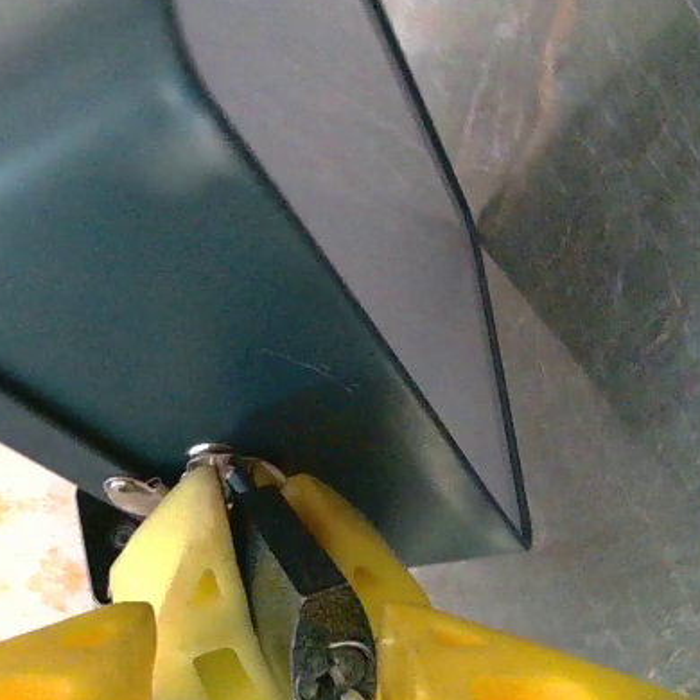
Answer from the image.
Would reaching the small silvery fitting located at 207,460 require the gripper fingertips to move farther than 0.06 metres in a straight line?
No
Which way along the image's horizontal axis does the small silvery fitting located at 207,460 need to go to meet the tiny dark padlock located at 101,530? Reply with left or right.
Left
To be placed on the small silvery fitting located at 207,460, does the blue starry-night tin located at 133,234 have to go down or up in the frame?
Down
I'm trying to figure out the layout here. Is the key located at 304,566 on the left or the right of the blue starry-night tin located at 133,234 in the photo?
Right
